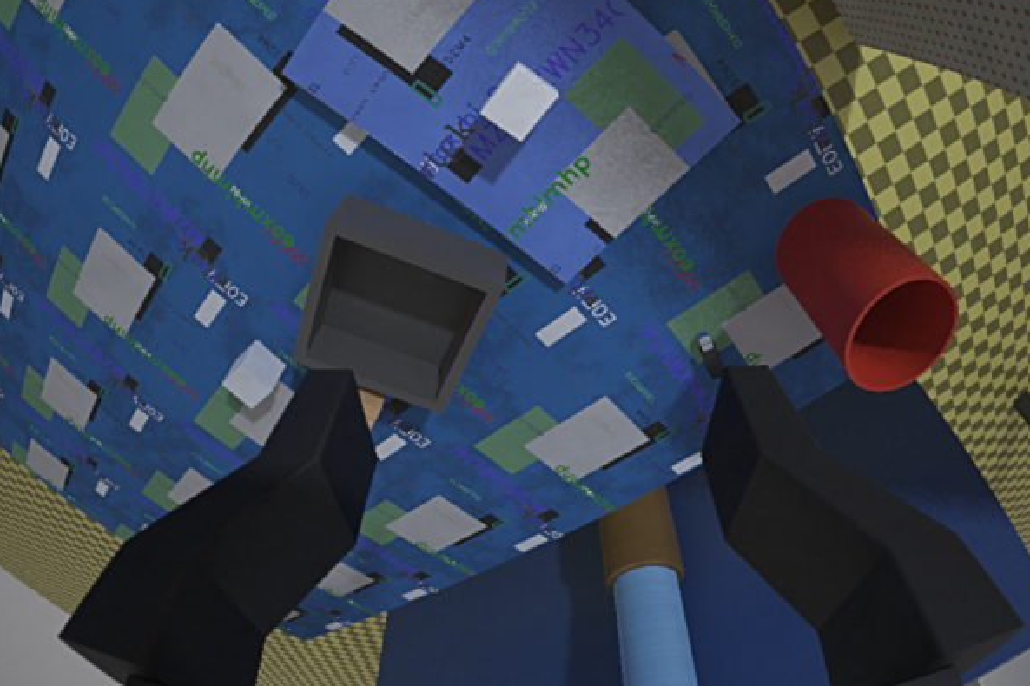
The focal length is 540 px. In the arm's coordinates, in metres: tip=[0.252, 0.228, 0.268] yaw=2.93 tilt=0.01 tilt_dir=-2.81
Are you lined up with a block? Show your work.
Block: at (520, 101)
Spot straight below the gripper: (533, 123)
Gap right in the picture ≈ -0.006 m
Gap up in the picture ≈ 0.017 m
Picture right, in the arm's axes = (cos(yaw), sin(yaw)) = (cos(2.93), sin(2.93)) = (-0.978, 0.210)
Picture up, in the arm's axes = (-sin(yaw), cos(yaw)) = (-0.210, -0.978)
Move = gap right · picture right + gap up · picture up = -0.006 · (-0.978, 0.210) + 0.017 · (-0.210, -0.978) = (0.002, -0.018) m
Target = tip + move = (0.252, 0.228) + (0.002, -0.018) = (0.254, 0.210) m
Length of the move = √(0.002² + (-0.018)²) = 0.018 m
Lined up (within 0.02 m)? 0.018 < 0.02, so yes
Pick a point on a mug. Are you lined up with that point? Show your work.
Mug: at (850, 278)
Spot straight below the gripper: (533, 123)
Gap right in the picture ≈ 0.173 m
Gap up in the picture ≈ -0.057 m
Picture right, in the arm's axes = (cos(yaw), sin(yaw)) = (cos(2.93), sin(2.93)) = (-0.978, 0.210)
Picture up, in the arm's axes = (-sin(yaw), cos(yaw)) = (-0.210, -0.978)
Move = gap right · picture right + gap up · picture up = 0.173 · (-0.978, 0.210) + (-0.057) · (-0.210, -0.978) = (-0.157, 0.092) m
Target = tip + move = (0.252, 0.228) + (-0.157, 0.092) = (0.095, 0.320) m
Length of the move = √((-0.157)² + 0.092²) = 0.182 m
Lined up (within 0.02 m)? 0.182 ≥ 0.02, so no
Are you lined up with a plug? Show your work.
Plug: at (711, 355)
Spot straight below the gripper: (533, 123)
Gap right in the picture ≈ 0.130 m
Gap up in the picture ≈ -0.164 m
Picture right, in the arm's axes = (cos(yaw), sin(yaw)) = (cos(2.93), sin(2.93)) = (-0.978, 0.210)
Picture up, in the arm's axes = (-sin(yaw), cos(yaw)) = (-0.210, -0.978)
Move = gap right · picture right + gap up · picture up = 0.130 · (-0.978, 0.210) + (-0.164) · (-0.210, -0.978) = (-0.093, 0.188) m
Target = tip + move = (0.252, 0.228) + (-0.093, 0.188) = (0.159, 0.416) m
Length of the move = √((-0.093)² + 0.188²) = 0.210 m
Lined up (within 0.02 m)? 0.210 ≥ 0.02, so no
